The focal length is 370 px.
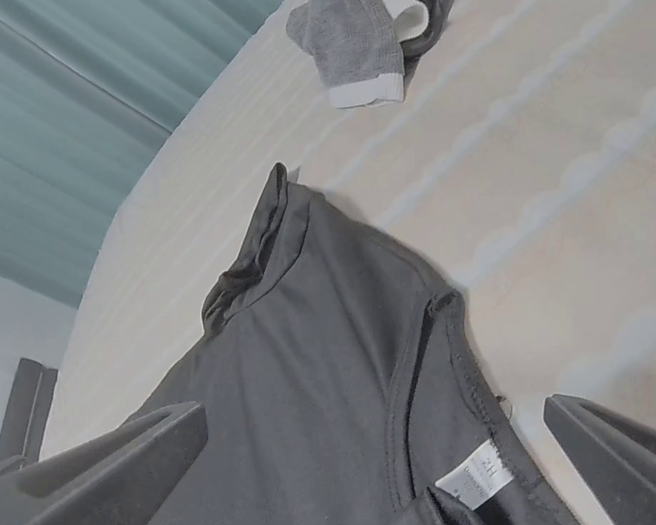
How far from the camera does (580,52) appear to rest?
0.569ft

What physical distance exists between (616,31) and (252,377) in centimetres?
34.2

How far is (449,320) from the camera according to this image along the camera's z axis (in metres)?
0.176

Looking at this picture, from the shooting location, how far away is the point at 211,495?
25.9cm

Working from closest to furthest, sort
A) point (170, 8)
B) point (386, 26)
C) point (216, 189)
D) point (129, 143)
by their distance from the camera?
point (386, 26)
point (216, 189)
point (170, 8)
point (129, 143)

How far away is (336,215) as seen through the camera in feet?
0.831

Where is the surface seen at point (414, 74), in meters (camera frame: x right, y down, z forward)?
(0.074, -0.165, 0.294)

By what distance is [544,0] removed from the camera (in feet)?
0.685

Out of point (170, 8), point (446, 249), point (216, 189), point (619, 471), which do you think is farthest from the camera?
point (170, 8)

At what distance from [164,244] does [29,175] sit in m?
1.623

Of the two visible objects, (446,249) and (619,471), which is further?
(446,249)

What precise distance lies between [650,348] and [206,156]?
725 mm

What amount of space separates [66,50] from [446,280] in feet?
5.943

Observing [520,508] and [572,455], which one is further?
[520,508]

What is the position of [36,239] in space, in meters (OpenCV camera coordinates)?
(-1.722, -0.097, 1.891)

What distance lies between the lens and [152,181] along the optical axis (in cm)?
112.1

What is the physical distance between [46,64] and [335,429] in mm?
1865

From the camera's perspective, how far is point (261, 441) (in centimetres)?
24.2

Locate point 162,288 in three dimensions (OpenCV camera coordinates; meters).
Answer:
(-0.251, 0.042, 0.544)

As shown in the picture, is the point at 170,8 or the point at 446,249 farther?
the point at 170,8

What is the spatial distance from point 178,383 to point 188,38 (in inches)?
58.11

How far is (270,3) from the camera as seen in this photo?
1.283 metres

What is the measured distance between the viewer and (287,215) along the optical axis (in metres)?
0.314
